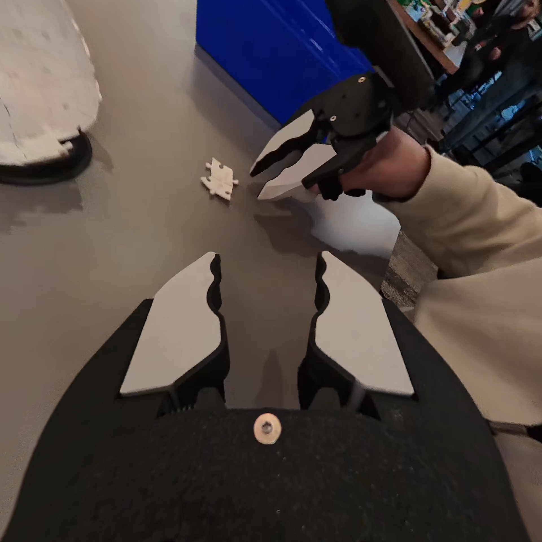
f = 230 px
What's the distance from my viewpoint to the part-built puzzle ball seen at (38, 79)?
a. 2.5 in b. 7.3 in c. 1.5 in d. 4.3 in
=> b
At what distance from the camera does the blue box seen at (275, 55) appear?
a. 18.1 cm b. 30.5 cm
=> b
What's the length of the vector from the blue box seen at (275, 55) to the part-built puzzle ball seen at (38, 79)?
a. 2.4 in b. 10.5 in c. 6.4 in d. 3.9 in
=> b
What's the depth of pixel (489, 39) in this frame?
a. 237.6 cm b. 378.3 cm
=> a
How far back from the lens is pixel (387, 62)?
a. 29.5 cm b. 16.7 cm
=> b
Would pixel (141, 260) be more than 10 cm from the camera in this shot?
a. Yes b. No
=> a
